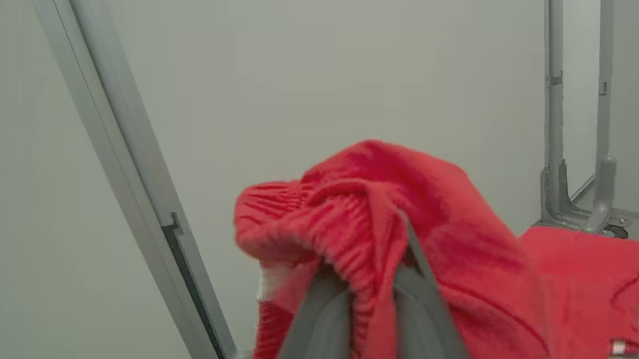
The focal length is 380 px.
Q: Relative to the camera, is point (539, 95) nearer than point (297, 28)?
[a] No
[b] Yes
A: a
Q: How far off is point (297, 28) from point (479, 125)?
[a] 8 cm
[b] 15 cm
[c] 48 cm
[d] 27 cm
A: c
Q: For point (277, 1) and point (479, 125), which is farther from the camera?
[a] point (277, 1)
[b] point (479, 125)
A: b
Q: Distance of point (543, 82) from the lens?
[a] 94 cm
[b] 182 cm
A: a
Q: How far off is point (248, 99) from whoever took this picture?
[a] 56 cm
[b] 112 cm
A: a
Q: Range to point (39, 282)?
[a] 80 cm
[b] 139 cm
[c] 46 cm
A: c
